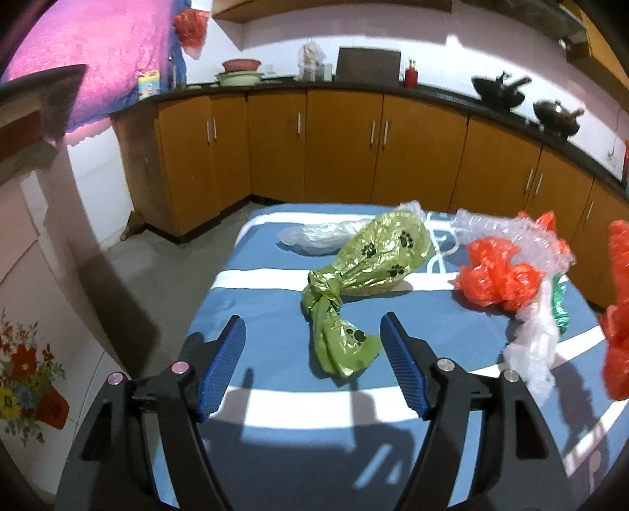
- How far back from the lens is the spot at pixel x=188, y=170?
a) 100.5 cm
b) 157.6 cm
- a
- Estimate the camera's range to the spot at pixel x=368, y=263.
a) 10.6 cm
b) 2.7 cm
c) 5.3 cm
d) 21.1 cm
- d
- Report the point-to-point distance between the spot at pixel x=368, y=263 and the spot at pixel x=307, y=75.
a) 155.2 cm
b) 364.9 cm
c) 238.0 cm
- a
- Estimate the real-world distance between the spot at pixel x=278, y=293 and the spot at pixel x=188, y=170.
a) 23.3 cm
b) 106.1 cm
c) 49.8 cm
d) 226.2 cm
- b
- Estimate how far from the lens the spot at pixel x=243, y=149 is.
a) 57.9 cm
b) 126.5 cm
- b
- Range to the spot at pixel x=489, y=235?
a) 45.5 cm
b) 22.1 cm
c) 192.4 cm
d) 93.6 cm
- b
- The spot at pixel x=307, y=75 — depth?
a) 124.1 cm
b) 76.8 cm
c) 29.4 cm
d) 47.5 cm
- a
